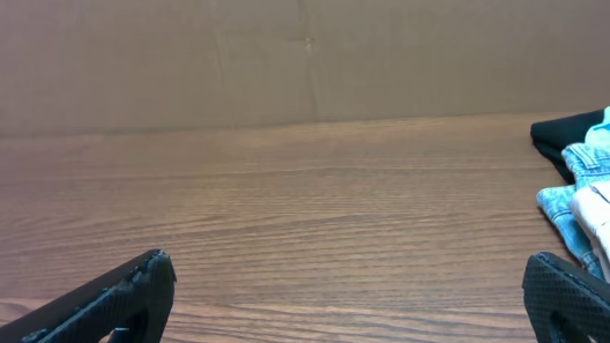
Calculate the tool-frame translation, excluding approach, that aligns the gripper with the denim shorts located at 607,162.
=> 254 millimeters right, 107 millimeters down
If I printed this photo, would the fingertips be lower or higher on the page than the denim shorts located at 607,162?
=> lower
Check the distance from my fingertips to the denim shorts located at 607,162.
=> 373 millimeters
